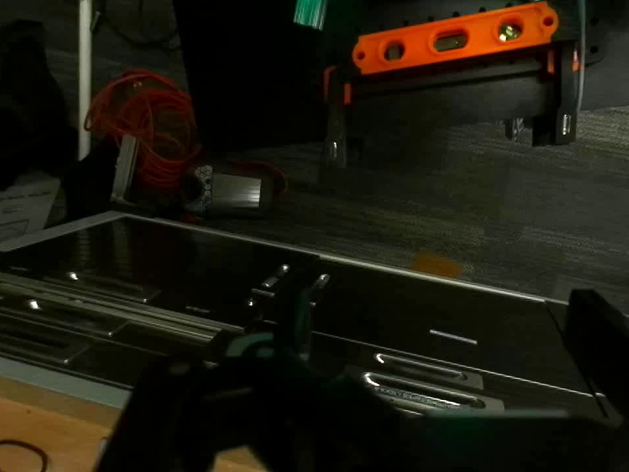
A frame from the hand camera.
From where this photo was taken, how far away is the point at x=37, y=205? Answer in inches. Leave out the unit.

64.0

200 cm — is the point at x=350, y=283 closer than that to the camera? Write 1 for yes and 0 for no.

1

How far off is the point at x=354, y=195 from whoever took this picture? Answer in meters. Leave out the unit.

1.336

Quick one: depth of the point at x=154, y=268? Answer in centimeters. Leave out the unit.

100.6

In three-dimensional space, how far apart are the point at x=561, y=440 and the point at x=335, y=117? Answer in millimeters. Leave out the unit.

457

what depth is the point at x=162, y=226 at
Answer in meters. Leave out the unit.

1.317

